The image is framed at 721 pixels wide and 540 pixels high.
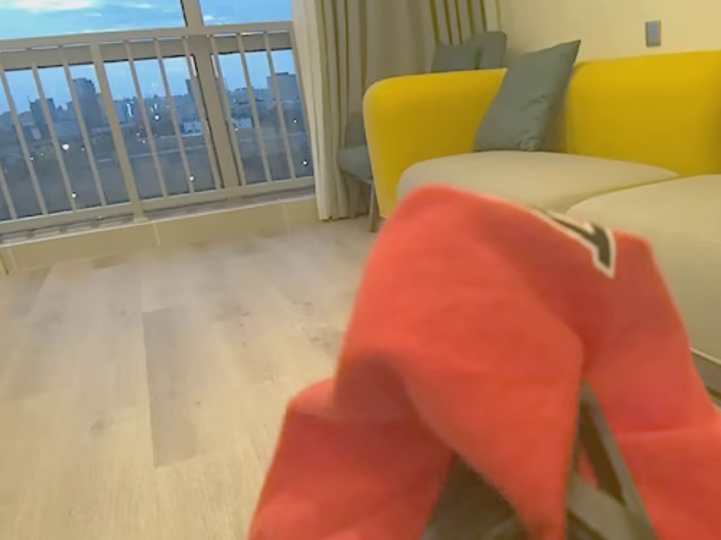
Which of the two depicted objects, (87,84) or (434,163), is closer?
(434,163)

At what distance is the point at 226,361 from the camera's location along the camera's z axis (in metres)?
2.072

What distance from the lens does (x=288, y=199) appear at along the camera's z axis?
4021 mm

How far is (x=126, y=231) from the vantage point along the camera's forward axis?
12.638 feet

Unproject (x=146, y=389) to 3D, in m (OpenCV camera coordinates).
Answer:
(-0.524, 0.307, 1.976)

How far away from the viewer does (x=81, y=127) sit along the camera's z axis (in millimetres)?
4022

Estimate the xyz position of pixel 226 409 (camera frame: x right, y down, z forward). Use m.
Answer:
(-0.300, 0.325, 1.753)

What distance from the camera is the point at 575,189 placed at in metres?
1.892

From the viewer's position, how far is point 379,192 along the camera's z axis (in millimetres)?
3171

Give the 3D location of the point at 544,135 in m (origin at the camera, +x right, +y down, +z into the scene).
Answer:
(0.696, -0.529, 2.698)

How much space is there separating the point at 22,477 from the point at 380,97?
1.983 m

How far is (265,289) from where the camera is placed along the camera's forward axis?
109.90 inches

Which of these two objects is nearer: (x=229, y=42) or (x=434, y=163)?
(x=434, y=163)

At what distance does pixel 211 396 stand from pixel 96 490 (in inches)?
16.07

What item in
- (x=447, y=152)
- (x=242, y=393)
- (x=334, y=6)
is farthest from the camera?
(x=334, y=6)

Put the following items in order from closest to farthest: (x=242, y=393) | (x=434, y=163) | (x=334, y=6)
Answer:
(x=242, y=393) < (x=434, y=163) < (x=334, y=6)

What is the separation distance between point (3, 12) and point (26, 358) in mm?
2213

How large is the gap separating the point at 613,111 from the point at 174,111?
252.2cm

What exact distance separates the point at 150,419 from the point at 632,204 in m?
1.216

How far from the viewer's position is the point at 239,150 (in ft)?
13.961

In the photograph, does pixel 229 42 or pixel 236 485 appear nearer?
pixel 236 485

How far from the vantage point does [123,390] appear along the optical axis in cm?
200.4

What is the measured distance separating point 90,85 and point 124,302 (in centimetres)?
161.5
